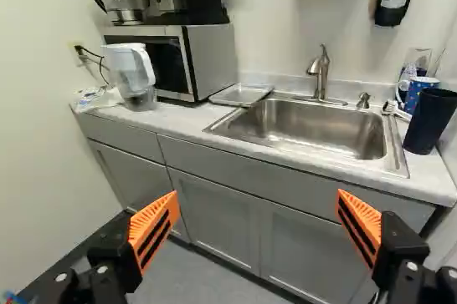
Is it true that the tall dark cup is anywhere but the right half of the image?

No

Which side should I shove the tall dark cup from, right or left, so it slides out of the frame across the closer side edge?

Left

